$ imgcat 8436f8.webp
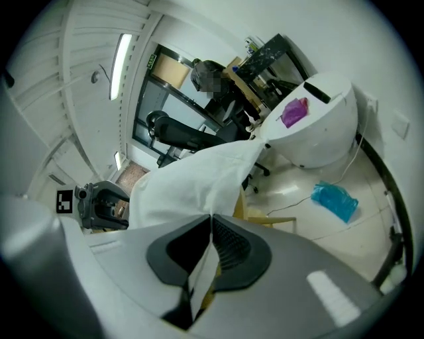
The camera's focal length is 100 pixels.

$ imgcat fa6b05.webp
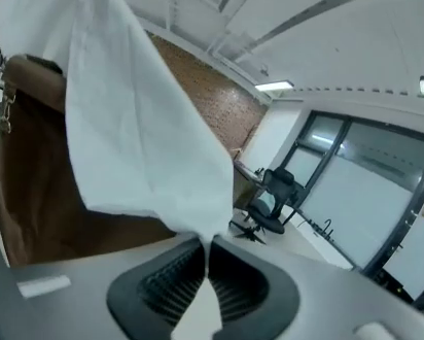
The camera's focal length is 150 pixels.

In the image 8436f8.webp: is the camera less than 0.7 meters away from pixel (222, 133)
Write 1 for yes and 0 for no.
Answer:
0
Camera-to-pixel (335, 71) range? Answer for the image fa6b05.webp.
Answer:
1.85 meters
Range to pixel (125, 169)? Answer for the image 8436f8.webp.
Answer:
3.97 meters
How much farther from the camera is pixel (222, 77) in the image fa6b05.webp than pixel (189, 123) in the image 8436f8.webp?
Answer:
0.93 meters
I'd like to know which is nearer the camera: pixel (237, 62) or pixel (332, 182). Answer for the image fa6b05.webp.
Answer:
pixel (332, 182)
